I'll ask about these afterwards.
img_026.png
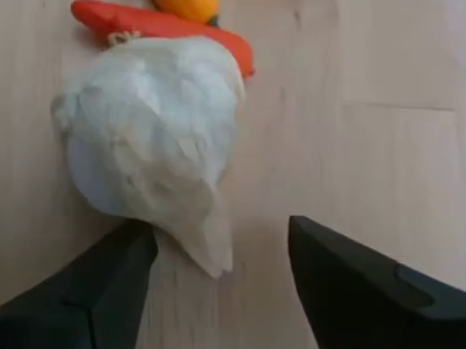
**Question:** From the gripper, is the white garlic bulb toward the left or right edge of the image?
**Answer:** left

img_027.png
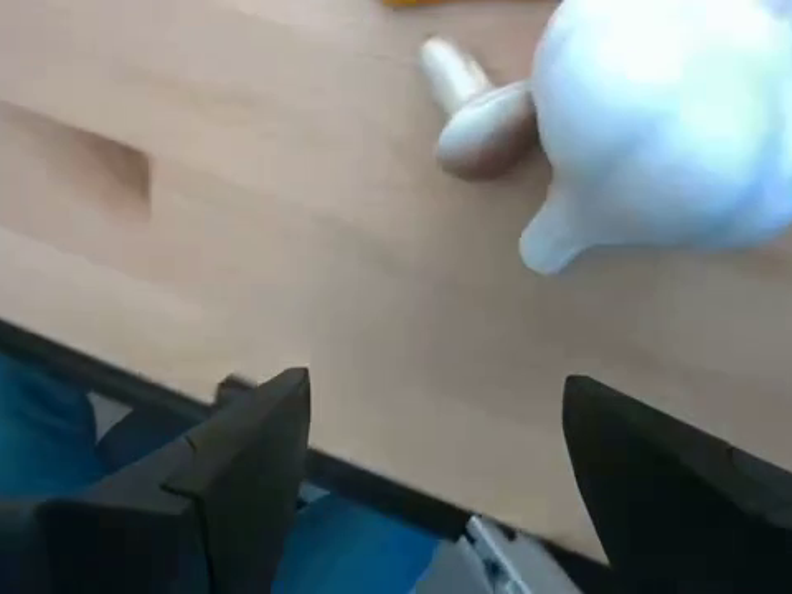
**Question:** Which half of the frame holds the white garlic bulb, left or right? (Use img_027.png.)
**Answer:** right

